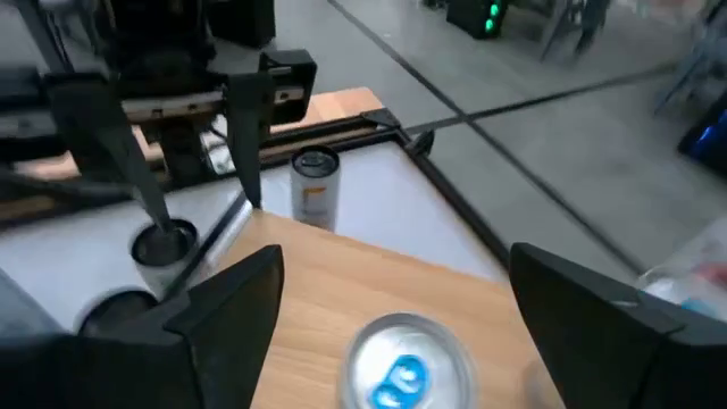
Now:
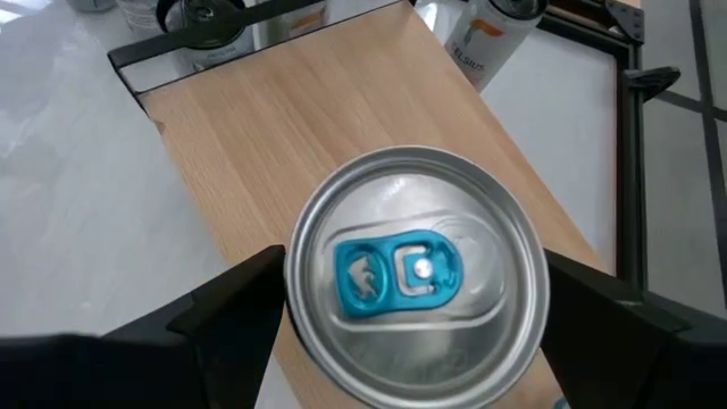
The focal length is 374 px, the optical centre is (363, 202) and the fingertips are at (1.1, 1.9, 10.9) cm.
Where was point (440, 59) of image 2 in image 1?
[309, 233]
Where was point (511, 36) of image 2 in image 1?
[331, 185]
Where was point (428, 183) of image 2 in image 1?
[382, 335]
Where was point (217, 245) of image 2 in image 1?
out of view
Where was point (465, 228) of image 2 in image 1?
[411, 342]
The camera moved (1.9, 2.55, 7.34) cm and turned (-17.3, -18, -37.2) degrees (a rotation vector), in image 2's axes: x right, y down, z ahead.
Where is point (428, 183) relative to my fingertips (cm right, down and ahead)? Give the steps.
Same point in image 1: (382, 335)
Lens distortion: small
Corrected for the turn = (382, 335) rotated by (17.3, 18, 37.2) degrees = (444, 248)
Disparity in y = 248 - 183 = 65 px
Pixels from centre = 248 - 202 = 46 px
Depth = (focal length * move down - pixels from centre * move ahead) / disparity = (374 * 2.55 - 46 * 7.34) / 65 = (953.7 - 337.64) / 65 = 616.06 / 65 = 9.5 cm
Right of the camera = (x - centre x) * depth / focal length = (428 - 363) * 9.5 / 374 = 1.7 cm
Down from the camera = (y - centre y) * depth / focal length = (183 - 202) * 9.5 / 374 = -0.5 cm
Offset = (right, down, depth) - fingertips = (1.7, -0.5, 9.5) - (1.1, 1.9, 10.9) = (0.6, -2.4, -1.4) cm
Between the fingers? no
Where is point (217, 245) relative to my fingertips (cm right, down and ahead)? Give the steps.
Same point in image 1: out of view, so can't triangulate
Estimated depth: about 19.5 cm
Right of the camera = (x - centre x) * depth / focal length = (217 - 363) * 19.5 / 374 = -7.6 cm
Down from the camera = (y - centre y) * depth / focal length = (245 - 202) * 19.5 / 374 = 2.2 cm
Offset = (right, down, depth) - fingertips = (-7.6, 2.2, 19.5) - (1.1, 1.9, 10.9) = (-8.7, 0.3, 8.6) cm
Between the fingers? no
